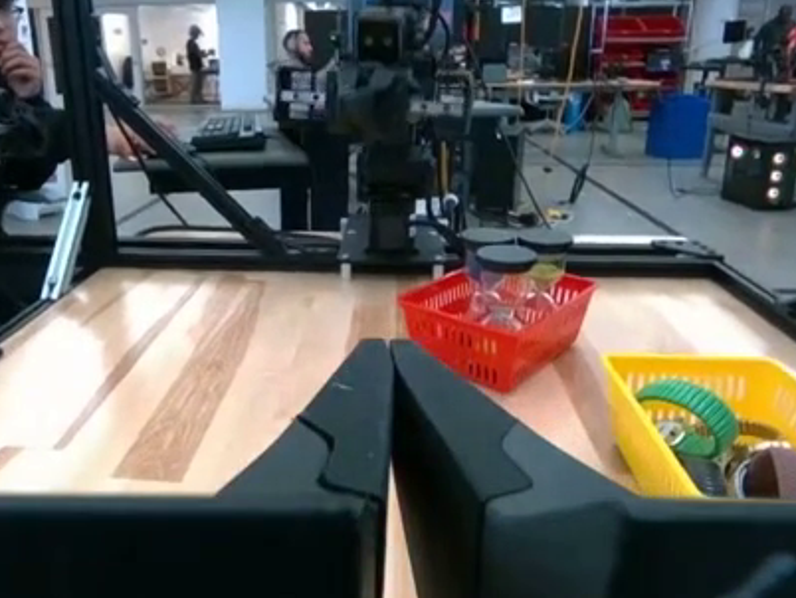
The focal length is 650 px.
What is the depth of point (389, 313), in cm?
65.0
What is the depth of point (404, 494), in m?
0.090
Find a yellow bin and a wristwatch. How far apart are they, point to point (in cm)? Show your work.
Yellow bin: at (755, 385), depth ≈ 41.7 cm
Wristwatch: at (707, 438), depth ≈ 37.1 cm
Gap in the image plane ≈ 6.3 cm
Depth gap = 41.7 - 37.1 = 4.6 cm
Straight-line distance = √(gap in the image plane² + depth gap²) = √(6.3² + 4.6²) = 7.8 cm
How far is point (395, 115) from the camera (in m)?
0.555
